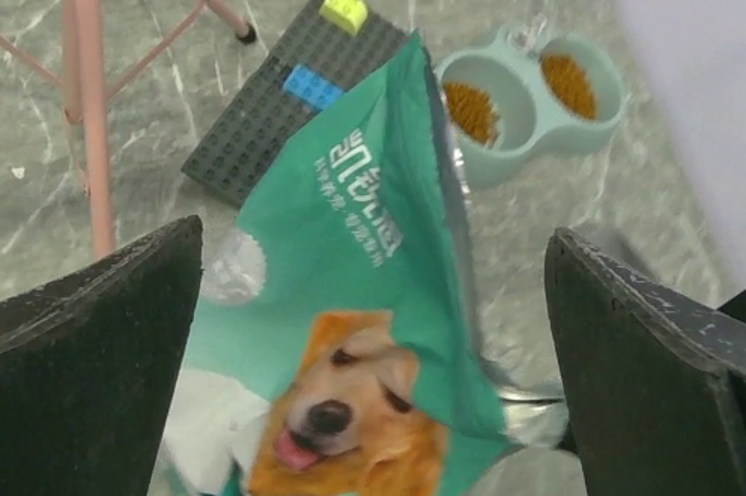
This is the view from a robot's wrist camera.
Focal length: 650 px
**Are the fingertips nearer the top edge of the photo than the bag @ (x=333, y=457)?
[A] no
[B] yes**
B

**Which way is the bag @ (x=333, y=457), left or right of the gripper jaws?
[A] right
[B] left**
B

